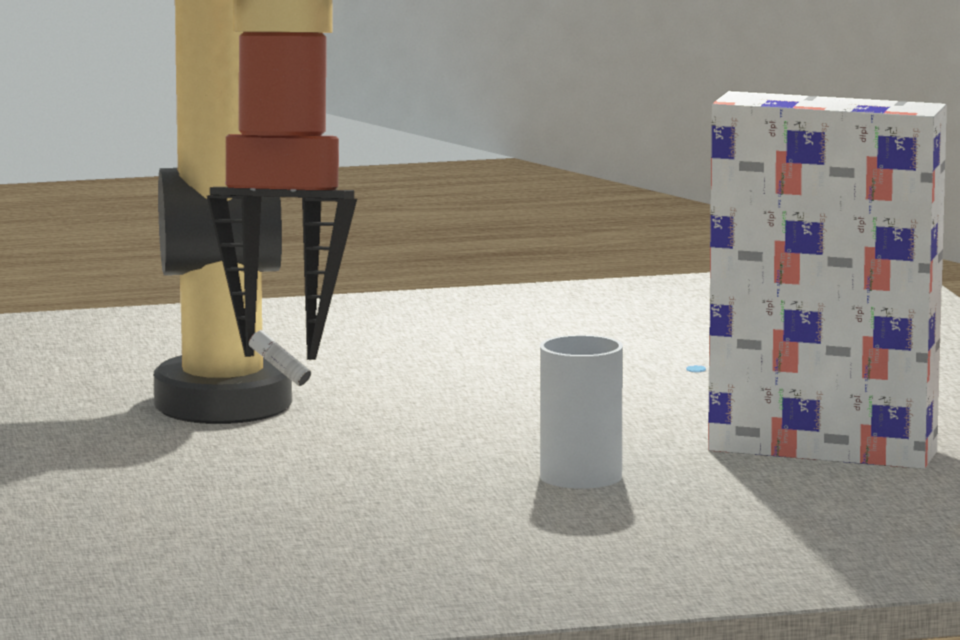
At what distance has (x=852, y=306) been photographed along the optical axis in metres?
3.129

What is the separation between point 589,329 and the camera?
3581 millimetres

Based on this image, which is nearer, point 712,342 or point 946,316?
point 712,342

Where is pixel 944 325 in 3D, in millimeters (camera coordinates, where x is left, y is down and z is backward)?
(-431, 5, -3591)

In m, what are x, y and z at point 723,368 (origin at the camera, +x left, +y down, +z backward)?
(-0.200, 0.040, -3.176)

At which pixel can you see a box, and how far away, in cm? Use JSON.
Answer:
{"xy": [826, 278], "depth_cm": 313.0}

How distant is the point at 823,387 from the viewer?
3.153 m

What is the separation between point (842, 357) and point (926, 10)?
3.846 metres

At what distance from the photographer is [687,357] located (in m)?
3.484

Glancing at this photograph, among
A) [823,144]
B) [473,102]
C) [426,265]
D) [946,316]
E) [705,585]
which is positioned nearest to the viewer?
[705,585]

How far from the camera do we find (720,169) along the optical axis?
3135 millimetres

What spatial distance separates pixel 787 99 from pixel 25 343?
0.803m

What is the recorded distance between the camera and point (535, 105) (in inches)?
305.34

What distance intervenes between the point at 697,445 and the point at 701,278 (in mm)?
575

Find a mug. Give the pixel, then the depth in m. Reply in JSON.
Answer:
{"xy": [581, 411], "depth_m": 3.081}

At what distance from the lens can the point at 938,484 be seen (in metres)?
3.104

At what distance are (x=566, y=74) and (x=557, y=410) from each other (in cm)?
461.8

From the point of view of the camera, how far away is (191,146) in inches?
127.58

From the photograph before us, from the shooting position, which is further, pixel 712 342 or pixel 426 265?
pixel 426 265
